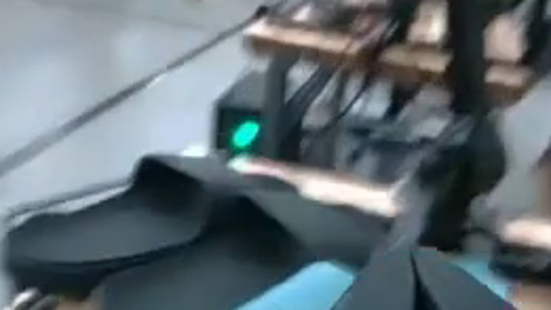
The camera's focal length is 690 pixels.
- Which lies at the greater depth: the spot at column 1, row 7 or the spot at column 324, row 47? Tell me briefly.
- Probably the spot at column 1, row 7.
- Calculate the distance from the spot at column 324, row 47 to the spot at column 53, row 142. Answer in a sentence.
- The distance is about 1.72 m.
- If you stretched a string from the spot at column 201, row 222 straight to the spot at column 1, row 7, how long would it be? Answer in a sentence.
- I get 5.12 m.
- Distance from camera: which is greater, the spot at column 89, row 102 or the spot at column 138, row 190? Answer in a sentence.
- That's the spot at column 89, row 102.
